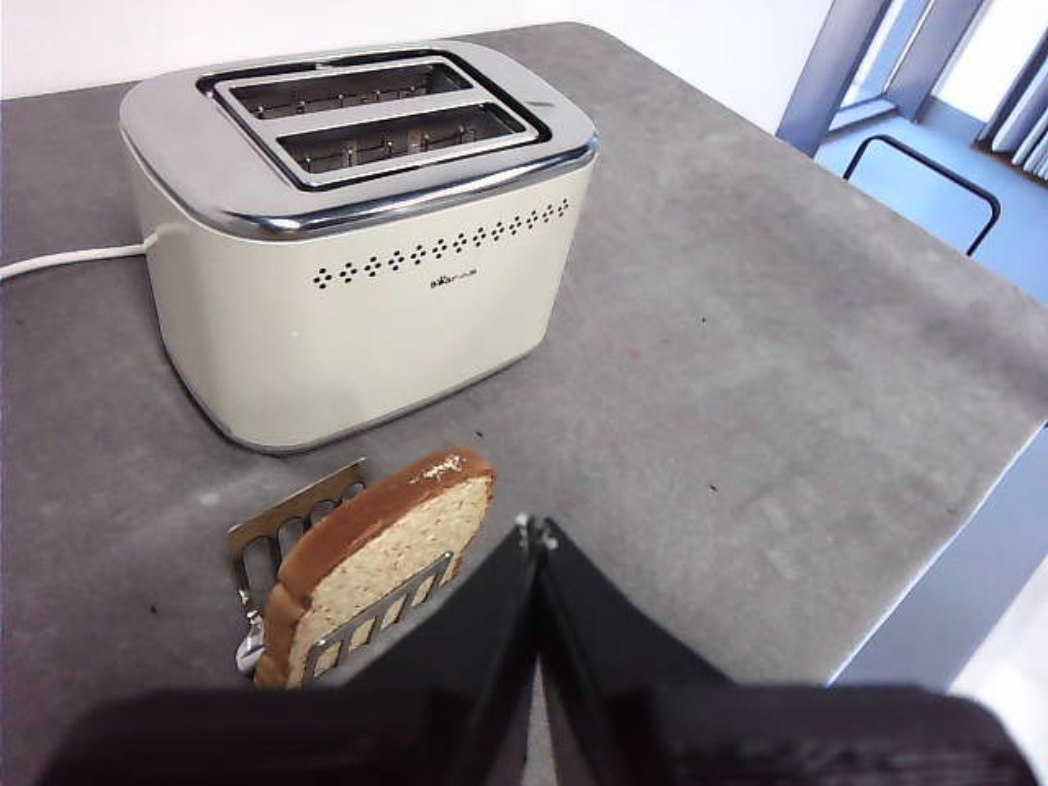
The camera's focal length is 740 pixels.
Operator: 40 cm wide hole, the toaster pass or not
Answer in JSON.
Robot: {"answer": true}
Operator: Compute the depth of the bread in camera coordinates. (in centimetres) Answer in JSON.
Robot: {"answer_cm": 29.2}
